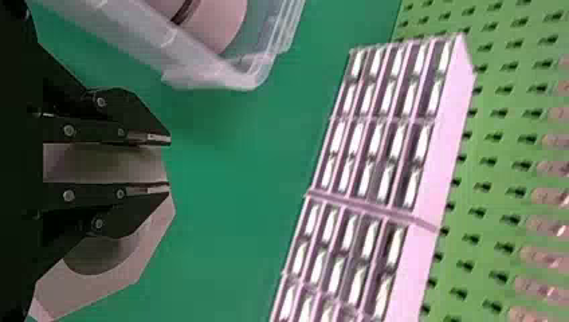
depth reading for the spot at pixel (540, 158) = 19.5 inches
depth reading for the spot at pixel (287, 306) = 21.4 inches
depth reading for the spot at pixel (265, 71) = 12.0 inches
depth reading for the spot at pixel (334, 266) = 20.0 inches
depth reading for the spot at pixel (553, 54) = 20.8 inches
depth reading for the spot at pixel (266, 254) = 21.3 inches
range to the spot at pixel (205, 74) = 10.7 inches
